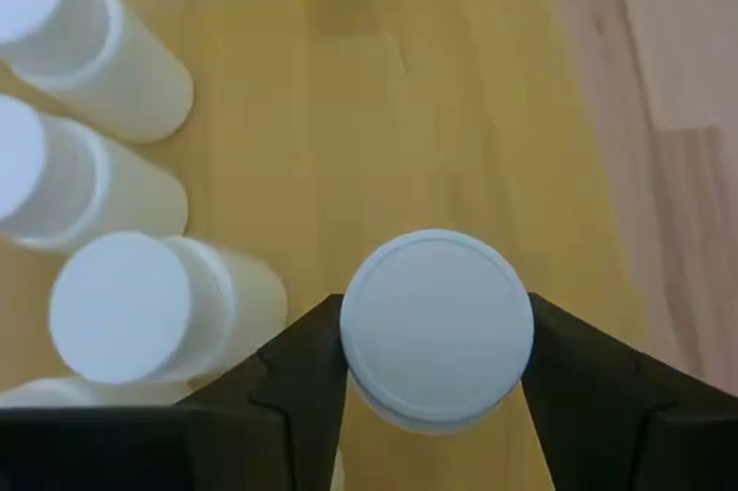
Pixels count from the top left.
In this image, is the round cap at (436, 313) narrower than 1.6 cm? (yes/no) No.
I want to know how far the round cap at (436, 313) is from the camera. I need it in cm. A rough figure will do. 9 cm.
